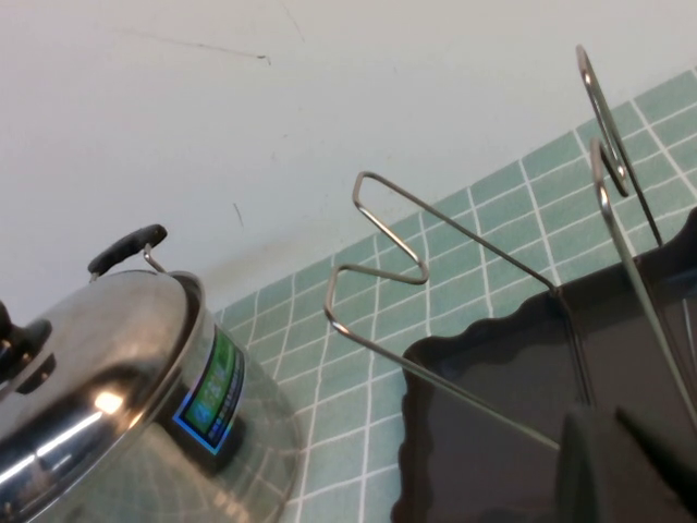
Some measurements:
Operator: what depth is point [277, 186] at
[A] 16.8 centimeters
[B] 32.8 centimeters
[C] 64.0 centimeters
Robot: [C] 64.0 centimeters
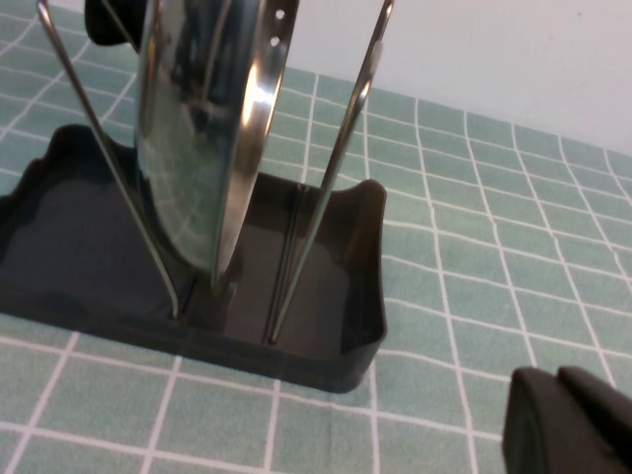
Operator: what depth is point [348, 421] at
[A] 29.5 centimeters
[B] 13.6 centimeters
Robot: [A] 29.5 centimeters
